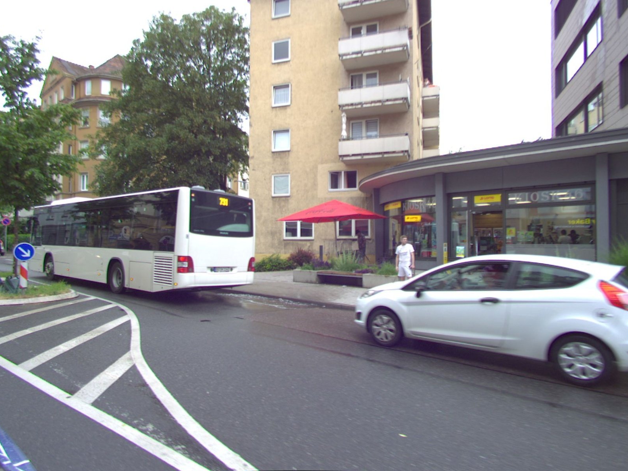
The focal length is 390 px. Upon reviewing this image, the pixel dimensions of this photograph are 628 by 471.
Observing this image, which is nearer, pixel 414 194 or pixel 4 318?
pixel 4 318

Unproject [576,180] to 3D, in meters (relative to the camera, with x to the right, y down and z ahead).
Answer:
(8.41, -1.71, 12.88)

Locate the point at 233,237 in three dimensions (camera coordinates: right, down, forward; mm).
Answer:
(-2099, 41, 10101)

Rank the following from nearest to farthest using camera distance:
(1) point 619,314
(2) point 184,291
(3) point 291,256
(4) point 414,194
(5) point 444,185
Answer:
(1) point 619,314
(2) point 184,291
(5) point 444,185
(4) point 414,194
(3) point 291,256

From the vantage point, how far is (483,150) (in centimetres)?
1464

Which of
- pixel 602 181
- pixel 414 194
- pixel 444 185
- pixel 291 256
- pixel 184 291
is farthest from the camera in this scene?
pixel 291 256

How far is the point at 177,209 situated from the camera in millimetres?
12152

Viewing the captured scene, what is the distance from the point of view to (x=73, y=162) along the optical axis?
10745mm

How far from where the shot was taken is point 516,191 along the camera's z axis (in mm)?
14162

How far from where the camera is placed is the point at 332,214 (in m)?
16.3

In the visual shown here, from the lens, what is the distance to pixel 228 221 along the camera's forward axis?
10132mm

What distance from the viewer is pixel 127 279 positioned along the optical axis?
10949 mm

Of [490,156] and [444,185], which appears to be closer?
[490,156]

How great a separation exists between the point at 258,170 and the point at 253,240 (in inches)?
568

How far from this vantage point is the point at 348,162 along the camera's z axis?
851 inches

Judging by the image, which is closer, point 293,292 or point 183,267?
point 183,267

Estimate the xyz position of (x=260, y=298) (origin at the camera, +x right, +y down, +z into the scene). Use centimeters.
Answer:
(-164, 186, 1179)

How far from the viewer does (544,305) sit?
4.66 m

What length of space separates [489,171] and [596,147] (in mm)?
3298

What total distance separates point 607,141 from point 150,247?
13.2 meters

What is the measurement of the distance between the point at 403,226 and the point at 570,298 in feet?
43.3

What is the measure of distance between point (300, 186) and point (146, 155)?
10.7 m

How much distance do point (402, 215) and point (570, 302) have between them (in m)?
14.7
